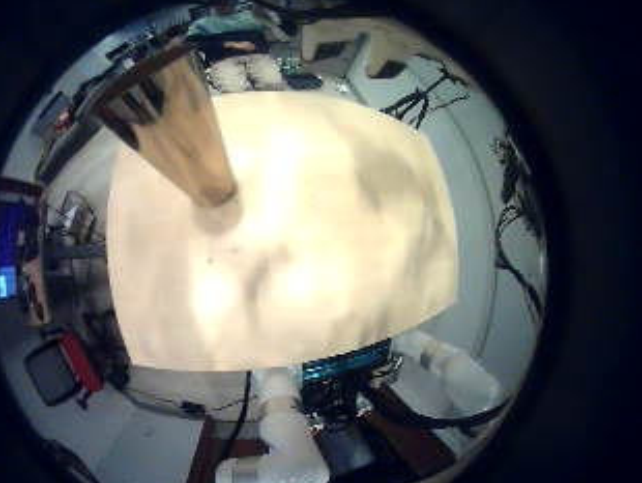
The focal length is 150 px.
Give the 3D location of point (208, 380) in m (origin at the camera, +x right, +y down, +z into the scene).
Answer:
(-0.780, 1.086, 0.666)

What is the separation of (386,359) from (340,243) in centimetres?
46.3

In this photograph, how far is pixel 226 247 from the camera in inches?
10.65

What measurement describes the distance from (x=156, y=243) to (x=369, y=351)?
0.673m

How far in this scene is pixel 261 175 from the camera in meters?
0.318

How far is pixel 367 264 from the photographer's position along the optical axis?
39.5cm

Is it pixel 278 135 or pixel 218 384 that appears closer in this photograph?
pixel 278 135

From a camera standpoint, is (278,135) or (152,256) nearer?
(152,256)

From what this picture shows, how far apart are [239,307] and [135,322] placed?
0.930 ft

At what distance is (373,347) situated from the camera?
448 millimetres

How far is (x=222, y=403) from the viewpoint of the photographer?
66.8 cm

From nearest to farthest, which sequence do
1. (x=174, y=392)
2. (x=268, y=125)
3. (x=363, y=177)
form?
(x=268, y=125) < (x=363, y=177) < (x=174, y=392)

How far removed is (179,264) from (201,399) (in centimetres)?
146.9

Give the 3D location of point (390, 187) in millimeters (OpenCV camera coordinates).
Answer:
(211, -159, 461)

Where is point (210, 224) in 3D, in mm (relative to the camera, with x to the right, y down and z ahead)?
(-219, -42, 262)

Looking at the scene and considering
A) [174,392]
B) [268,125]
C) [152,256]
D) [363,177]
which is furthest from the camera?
[174,392]

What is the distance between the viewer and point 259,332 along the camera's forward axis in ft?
0.907

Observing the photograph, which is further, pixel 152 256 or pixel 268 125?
pixel 268 125

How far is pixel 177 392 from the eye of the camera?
1.644 ft

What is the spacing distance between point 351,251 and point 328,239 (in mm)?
64

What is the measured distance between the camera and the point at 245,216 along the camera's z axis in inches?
11.55

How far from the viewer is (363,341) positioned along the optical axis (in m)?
0.376

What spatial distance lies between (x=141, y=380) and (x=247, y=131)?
198.6 cm
